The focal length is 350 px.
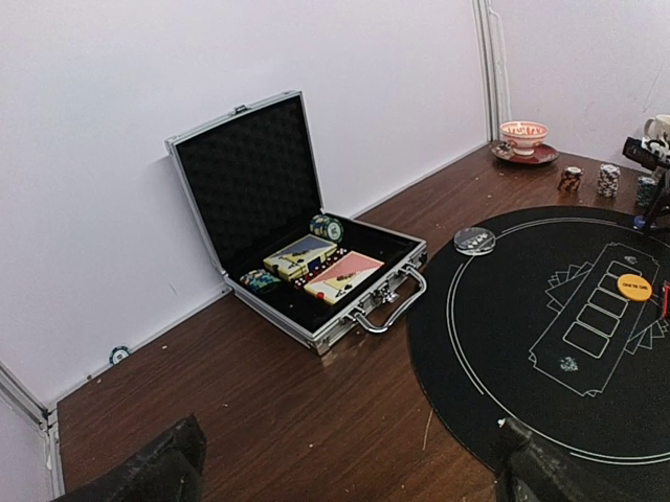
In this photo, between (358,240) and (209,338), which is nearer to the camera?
(209,338)

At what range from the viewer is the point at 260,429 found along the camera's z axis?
30.8 centimetres

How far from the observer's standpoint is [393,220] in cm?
59.0

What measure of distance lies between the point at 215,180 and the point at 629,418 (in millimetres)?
524

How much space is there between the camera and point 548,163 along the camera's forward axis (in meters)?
0.67

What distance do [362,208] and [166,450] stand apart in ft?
2.06

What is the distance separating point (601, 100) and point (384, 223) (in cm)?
61.4

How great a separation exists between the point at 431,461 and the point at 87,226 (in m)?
0.48

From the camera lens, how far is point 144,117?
387 millimetres

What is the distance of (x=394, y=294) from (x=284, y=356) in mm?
144

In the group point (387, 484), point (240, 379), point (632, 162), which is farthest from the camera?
point (632, 162)

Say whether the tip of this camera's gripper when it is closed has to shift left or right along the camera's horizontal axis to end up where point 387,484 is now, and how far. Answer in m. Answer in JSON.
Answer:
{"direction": "right", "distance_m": 0.034}

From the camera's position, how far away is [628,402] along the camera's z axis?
230mm

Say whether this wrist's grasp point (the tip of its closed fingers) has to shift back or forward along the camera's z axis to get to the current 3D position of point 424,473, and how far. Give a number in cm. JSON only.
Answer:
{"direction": "forward", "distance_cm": 14.9}

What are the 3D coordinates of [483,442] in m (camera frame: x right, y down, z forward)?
(0.115, 0.150, 0.249)

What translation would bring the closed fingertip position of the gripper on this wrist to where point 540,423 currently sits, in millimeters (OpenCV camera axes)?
(166, 85, 154)

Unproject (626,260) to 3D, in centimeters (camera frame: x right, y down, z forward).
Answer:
(38.4, 0.0, 37.4)

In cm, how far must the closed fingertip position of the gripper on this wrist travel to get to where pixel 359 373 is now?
25.9

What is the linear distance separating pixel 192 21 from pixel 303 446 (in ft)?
1.73

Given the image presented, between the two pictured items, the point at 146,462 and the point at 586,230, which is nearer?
the point at 146,462

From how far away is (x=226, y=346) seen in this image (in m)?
0.41

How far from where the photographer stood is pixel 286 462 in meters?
0.27

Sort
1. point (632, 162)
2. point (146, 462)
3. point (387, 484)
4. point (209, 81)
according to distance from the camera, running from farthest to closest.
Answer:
point (632, 162) → point (209, 81) → point (387, 484) → point (146, 462)

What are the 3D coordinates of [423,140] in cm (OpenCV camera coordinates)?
(17.4, -26.3, 72.8)

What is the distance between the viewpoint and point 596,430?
22.2cm

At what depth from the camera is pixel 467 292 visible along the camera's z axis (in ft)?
1.33

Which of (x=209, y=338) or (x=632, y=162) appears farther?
(x=632, y=162)
